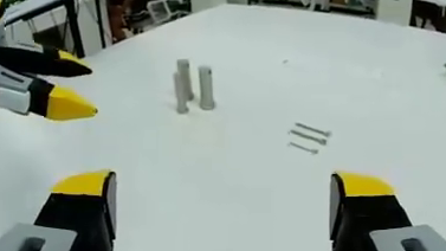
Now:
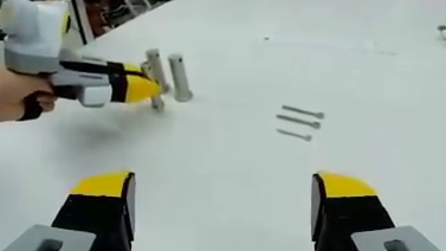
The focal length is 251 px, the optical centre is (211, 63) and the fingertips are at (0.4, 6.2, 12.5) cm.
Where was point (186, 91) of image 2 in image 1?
[210, 101]
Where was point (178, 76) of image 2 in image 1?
[204, 86]
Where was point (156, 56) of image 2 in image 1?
[186, 66]
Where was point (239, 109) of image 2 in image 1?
[257, 122]
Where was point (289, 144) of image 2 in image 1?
[299, 157]
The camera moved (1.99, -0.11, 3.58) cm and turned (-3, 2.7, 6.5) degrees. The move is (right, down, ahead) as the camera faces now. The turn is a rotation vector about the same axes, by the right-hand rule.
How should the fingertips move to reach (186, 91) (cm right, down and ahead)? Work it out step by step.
Match in image 1: (210, 101)
Lens distortion: small
With the camera's turn undone = (210, 101) rotated by (3, -2.7, -6.5) degrees = (202, 88)
Shift in x = 202 - 186 = 16 px
Pixels from centre = 202 - 211 = -9 px
Depth = (focal length * move right - pixels from centre * move ahead) / shift = (251 * 1.99 - (-9) * 3.58) / 16 = (499.49 - (-32.22)) / 16 = 531.71 / 16 = 33.2 cm
Right of the camera = (x - centre x) * depth / focal length = (186 - 211) * 33.2 / 251 = -3.3 cm
Down from the camera = (y - centre y) * depth / focal length = (91 - 63) * 33.2 / 251 = 3.7 cm
Offset = (right, down, depth) - fingertips = (-3.3, 3.7, 33.2) - (0.4, 6.2, 12.5) = (-3.7, -2.5, 20.7) cm
Between the fingers? no
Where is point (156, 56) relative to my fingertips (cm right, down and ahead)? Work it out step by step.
Match in image 1: (186, 66)
Lens distortion: small
With the camera's turn undone = (186, 66) rotated by (3, -2.7, -6.5) degrees = (174, 56)
Shift in x = 174 - 156 = 18 px
Pixels from centre = 174 - 211 = -37 px
Depth = (focal length * move right - pixels from centre * move ahead) / shift = (251 * 1.99 - (-37) * 3.58) / 18 = (499.49 - (-132.46)) / 18 = 631.95 / 18 = 35.1 cm
Right of the camera = (x - centre x) * depth / focal length = (156 - 211) * 35.1 / 251 = -7.7 cm
Down from the camera = (y - centre y) * depth / focal length = (56 - 63) * 35.1 / 251 = -1.0 cm
Offset = (right, down, depth) - fingertips = (-7.7, -1.0, 35.1) - (0.4, 6.2, 12.5) = (-8.1, -7.2, 22.6) cm
Between the fingers? no
